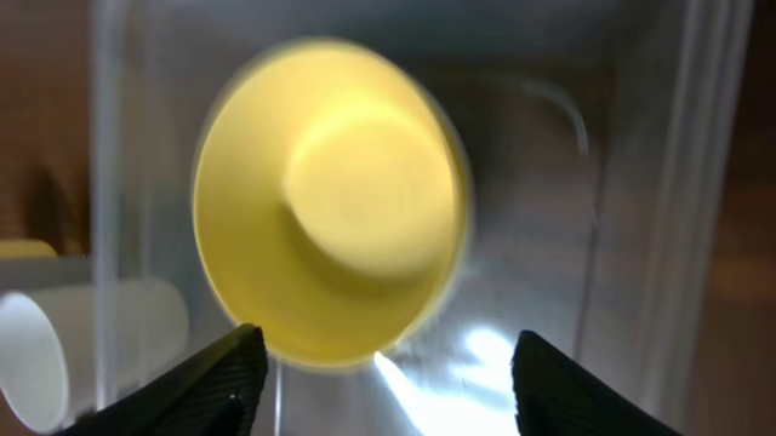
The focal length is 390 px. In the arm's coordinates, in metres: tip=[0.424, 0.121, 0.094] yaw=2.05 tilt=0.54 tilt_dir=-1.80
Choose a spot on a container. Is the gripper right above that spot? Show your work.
Container: pixel (583, 89)
Going straight down, the gripper lands at: (435, 310)
Gap right in the image ≈ 0.043 m
Gap up in the image ≈ 0.081 m
Image right, in the arm's axes = (cos(yaw), sin(yaw)) = (cos(2.05), sin(2.05)) = (-0.461, 0.887)
Image up, in the arm's axes = (-sin(yaw), cos(yaw)) = (-0.887, -0.461)
Move = gap right × image right + gap up × image up = 0.043 × (-0.461, 0.887) + 0.081 × (-0.887, -0.461) = (-0.092, 0.001) m
Goal = tip + move = (0.424, 0.121) + (-0.092, 0.001) = (0.332, 0.122) m
Length of the move = √((-0.092)² + 0.001²) = 0.092 m
Lined up (within 0.02 m)? 0.092 ≥ 0.02, so no
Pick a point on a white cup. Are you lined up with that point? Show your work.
White cup: pixel (46, 315)
Going straight down, the gripper lands at: (435, 310)
Gap right in the image ≈ -0.208 m
Gap up in the image ≈ -0.027 m
Image right, in the arm's axes = (cos(yaw), sin(yaw)) = (cos(2.05), sin(2.05)) = (-0.461, 0.887)
Image up, in the arm's axes = (-sin(yaw), cos(yaw)) = (-0.887, -0.461)
Move = gap right × image right + gap up × image up = -0.208 × (-0.461, 0.887) + (-0.027) × (-0.887, -0.461) = (0.120, -0.172) m
Goal = tip + move = (0.424, 0.121) + (0.120, -0.172) = (0.544, -0.051) m
Length of the move = √(0.120² + (-0.172)²) = 0.210 m
Lined up (within 0.02 m)? 0.210 ≥ 0.02, so no
